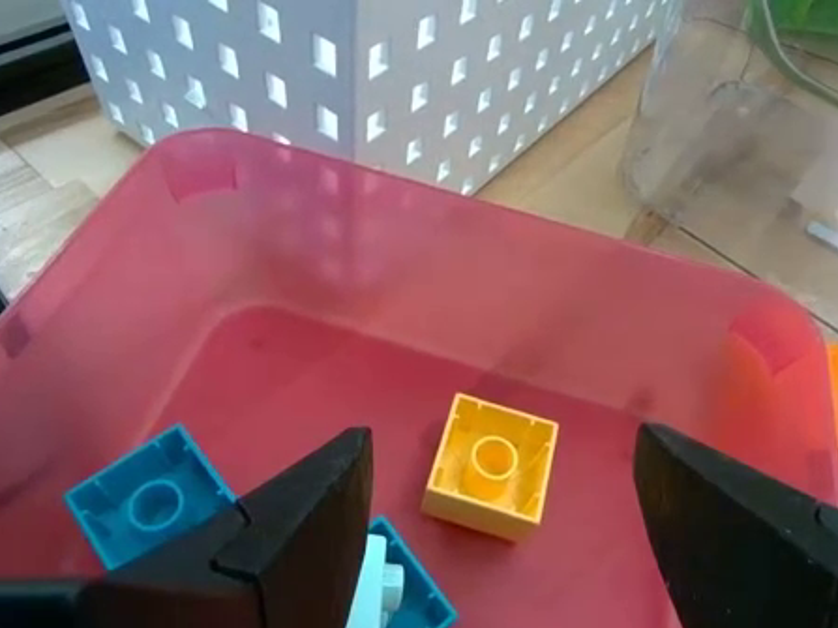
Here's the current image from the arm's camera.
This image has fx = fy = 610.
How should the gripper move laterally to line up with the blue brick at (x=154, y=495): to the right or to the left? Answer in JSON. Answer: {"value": "left"}
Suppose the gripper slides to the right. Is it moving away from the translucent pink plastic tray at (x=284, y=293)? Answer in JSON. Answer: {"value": true}
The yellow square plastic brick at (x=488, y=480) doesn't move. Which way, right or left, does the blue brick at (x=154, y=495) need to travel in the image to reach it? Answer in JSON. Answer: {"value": "right"}
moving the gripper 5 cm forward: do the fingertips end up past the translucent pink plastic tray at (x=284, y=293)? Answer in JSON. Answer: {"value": false}
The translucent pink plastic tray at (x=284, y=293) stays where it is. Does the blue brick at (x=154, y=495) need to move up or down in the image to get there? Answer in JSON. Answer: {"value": "up"}
